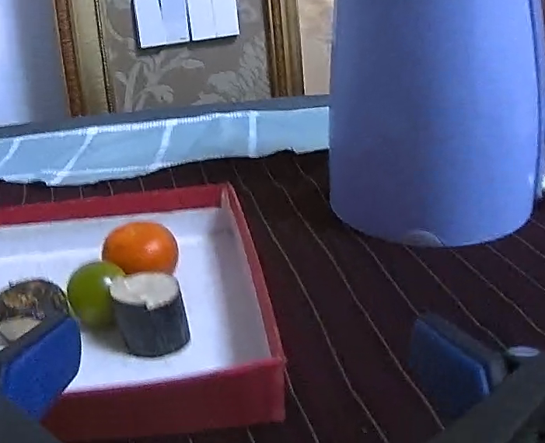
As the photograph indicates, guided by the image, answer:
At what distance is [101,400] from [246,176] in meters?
0.29

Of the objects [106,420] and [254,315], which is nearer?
[106,420]

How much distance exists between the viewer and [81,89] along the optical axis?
895 mm

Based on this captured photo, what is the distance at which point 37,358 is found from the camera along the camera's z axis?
0.10 metres

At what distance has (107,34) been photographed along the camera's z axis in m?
0.89

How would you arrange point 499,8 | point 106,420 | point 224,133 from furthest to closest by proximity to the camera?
point 224,133 → point 499,8 → point 106,420

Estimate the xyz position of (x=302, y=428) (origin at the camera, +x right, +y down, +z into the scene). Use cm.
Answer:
(1.2, 8.4, 22.4)

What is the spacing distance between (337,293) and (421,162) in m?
0.10

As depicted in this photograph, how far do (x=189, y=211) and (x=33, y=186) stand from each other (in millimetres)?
186

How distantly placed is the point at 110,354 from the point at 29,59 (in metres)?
0.84

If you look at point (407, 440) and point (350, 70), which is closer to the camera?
point (407, 440)

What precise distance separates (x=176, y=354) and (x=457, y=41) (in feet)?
0.75

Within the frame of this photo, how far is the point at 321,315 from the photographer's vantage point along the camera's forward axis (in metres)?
0.30

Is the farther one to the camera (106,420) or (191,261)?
(191,261)

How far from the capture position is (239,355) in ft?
0.88

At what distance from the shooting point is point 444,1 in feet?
0.99

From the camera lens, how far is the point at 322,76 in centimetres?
109.4

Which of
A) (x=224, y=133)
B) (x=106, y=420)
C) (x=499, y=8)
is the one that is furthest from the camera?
(x=224, y=133)

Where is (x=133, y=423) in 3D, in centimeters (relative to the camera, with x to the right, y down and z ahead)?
(-5.3, 7.9, 21.2)

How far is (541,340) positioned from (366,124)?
0.17m

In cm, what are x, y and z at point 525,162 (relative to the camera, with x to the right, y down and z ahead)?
(16.4, -3.6, 35.0)

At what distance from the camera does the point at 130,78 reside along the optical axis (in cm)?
93.0

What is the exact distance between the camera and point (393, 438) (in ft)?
0.70
